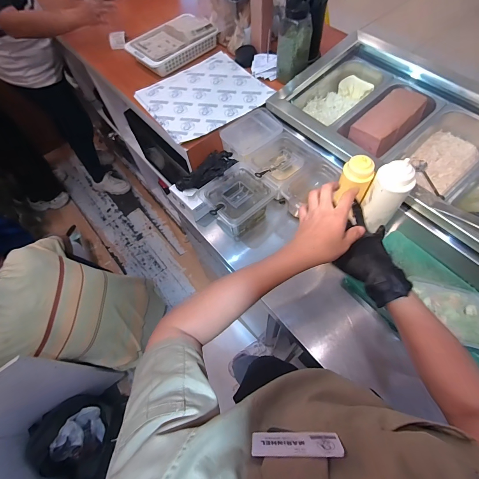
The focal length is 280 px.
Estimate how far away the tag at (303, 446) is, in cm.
24.3
